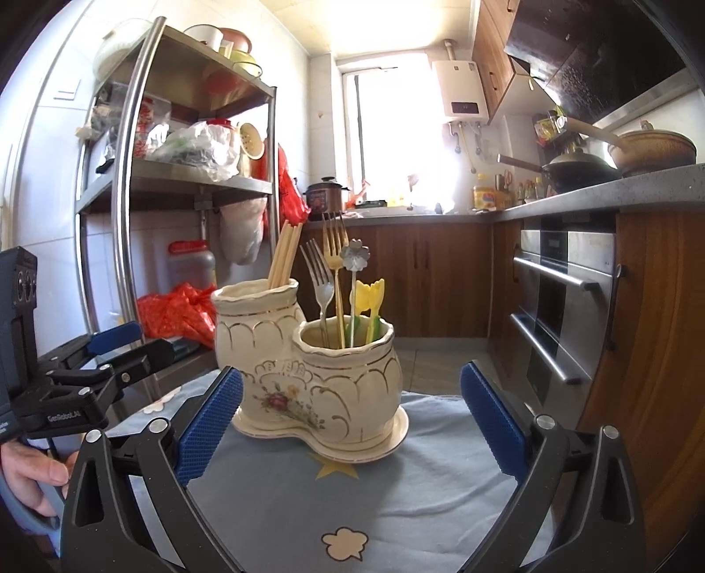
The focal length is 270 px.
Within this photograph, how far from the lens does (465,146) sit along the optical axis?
171.0 cm

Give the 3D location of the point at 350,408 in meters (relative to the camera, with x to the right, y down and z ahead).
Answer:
(-0.002, 0.084, 0.182)

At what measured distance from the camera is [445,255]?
143.1cm

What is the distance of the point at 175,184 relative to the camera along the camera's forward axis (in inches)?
20.50

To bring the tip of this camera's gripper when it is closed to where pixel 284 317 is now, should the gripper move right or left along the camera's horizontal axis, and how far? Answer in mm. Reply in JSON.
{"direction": "left", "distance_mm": 58}

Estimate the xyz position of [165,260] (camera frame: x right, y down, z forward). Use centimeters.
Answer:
(-67.2, -11.3, 80.1)

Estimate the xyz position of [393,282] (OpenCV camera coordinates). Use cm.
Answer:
(23.2, -5.1, 154.5)

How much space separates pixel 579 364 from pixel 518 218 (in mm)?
638

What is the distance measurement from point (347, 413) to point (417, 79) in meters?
2.38

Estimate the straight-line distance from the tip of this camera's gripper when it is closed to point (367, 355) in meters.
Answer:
0.06

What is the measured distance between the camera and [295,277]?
5.634ft

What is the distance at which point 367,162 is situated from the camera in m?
2.01

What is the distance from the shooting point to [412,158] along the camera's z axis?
187.8 cm

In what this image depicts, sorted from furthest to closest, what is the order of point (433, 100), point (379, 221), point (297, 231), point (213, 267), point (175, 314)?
point (433, 100)
point (379, 221)
point (213, 267)
point (175, 314)
point (297, 231)

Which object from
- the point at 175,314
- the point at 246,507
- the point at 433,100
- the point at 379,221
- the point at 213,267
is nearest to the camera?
the point at 246,507

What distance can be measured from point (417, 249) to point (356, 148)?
1.11 metres

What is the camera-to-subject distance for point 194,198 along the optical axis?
0.90m

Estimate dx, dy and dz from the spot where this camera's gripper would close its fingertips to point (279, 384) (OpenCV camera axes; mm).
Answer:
(-61, 38, 77)

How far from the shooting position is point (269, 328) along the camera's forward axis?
0.690 feet

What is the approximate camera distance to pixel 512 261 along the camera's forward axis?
1.00m

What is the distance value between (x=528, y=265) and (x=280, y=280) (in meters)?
0.76

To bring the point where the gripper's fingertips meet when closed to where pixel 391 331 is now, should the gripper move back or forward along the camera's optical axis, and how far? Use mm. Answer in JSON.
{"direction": "forward", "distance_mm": 78}

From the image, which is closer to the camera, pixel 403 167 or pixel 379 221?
pixel 379 221

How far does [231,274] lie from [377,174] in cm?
142.4

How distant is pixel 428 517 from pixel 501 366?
1.20m

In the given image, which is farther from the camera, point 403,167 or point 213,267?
point 403,167

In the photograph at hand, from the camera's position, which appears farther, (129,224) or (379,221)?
(379,221)
